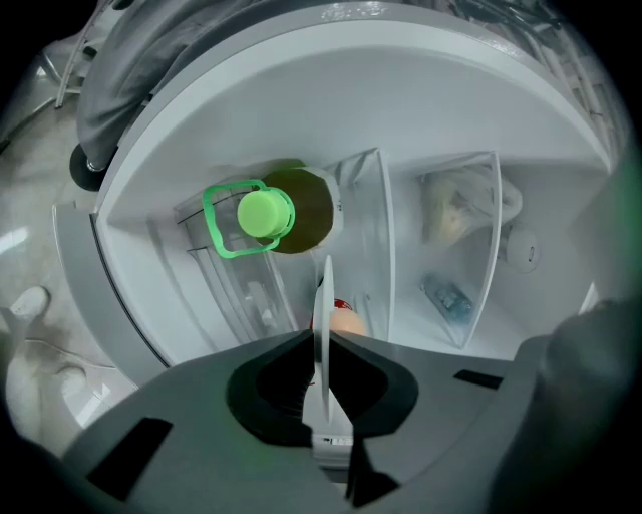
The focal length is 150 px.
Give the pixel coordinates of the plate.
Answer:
(324, 296)

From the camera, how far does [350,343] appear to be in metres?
0.080

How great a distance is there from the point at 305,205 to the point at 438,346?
0.421m

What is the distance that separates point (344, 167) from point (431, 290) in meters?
0.482

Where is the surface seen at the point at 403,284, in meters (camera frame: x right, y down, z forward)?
(0.311, 0.101, 0.506)

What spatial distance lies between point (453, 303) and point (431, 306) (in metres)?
0.075

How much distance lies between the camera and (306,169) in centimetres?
13.2

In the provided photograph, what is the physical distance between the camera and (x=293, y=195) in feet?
0.426

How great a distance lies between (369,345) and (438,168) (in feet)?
1.397

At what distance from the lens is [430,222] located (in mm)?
384

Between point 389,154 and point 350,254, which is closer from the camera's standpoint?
point 389,154

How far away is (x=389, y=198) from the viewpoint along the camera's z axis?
0.169 m

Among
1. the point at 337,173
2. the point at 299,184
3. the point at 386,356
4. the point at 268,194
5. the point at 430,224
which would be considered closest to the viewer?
the point at 386,356

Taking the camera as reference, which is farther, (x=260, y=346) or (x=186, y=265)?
(x=186, y=265)

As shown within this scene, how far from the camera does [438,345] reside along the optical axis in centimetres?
27.4

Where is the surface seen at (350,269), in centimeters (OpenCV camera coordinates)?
(10.9, 4.3, 50.6)

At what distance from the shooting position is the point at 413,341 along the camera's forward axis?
1.024ft

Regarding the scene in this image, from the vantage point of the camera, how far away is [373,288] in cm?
51.5

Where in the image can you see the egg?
(347, 322)
